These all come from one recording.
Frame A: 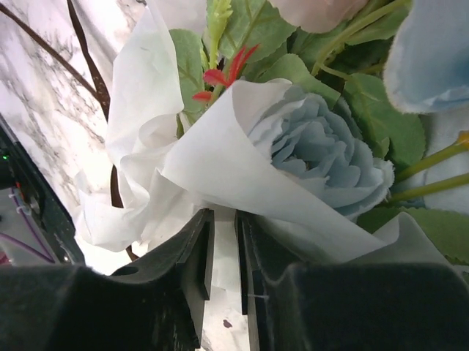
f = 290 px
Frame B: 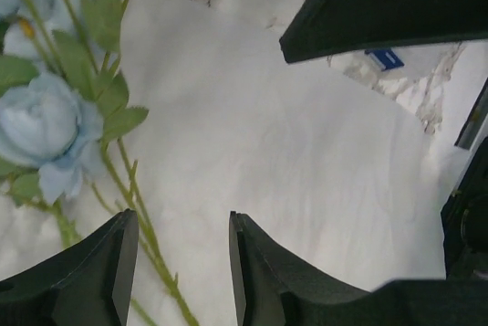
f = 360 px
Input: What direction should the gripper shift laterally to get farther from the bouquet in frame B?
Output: right
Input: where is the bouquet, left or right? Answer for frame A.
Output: right
